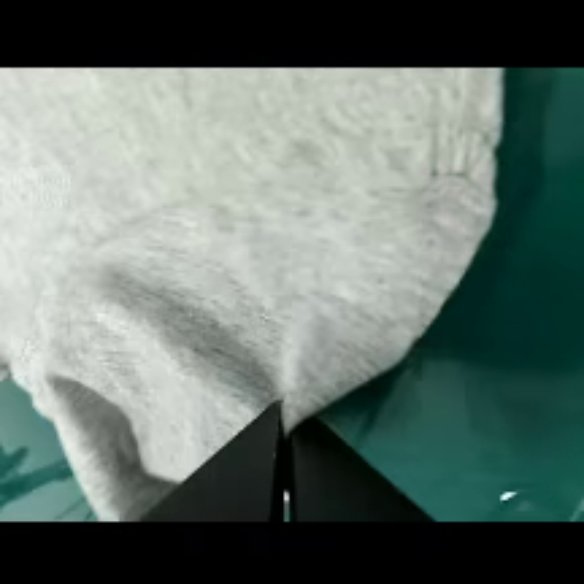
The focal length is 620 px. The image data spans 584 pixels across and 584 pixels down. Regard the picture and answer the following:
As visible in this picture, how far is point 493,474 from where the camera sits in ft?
0.523

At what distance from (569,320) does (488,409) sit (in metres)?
0.031

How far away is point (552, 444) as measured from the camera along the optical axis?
0.487 feet

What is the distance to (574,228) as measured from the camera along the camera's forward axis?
0.124 m

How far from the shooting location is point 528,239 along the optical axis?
129 mm

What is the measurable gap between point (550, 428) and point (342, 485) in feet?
0.200

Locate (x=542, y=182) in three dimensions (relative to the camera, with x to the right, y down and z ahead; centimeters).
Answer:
(4.7, -2.1, 12.3)

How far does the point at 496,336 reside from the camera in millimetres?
142

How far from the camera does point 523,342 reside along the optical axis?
0.460 feet

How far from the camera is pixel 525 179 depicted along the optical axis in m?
0.124

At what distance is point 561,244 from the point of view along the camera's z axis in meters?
0.127

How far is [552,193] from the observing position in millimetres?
123

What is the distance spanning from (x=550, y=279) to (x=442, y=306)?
2.3cm

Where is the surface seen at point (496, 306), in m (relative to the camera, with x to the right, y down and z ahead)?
(0.045, 0.003, 0.139)

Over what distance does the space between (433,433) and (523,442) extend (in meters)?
0.022

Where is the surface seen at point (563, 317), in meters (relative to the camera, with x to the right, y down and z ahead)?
(0.057, 0.006, 0.134)

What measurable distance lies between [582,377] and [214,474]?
0.082m
